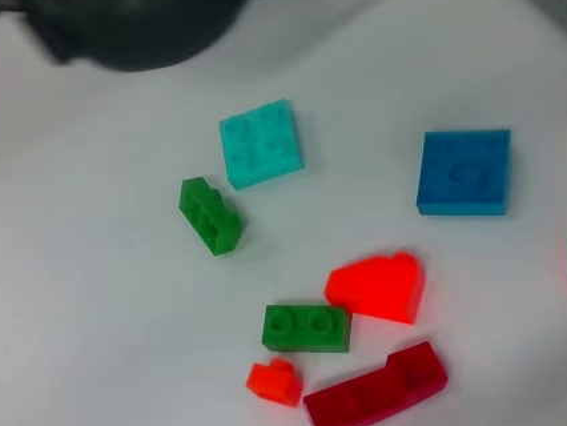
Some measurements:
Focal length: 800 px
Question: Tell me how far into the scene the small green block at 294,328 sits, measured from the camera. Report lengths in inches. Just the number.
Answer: 11.8

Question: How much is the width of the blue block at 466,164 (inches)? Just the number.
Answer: 1.3

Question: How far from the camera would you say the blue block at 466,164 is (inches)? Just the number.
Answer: 11.9

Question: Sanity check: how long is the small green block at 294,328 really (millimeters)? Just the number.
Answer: 32

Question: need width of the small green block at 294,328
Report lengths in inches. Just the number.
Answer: 0.7

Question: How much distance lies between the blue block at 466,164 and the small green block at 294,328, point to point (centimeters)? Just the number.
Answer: 8.9

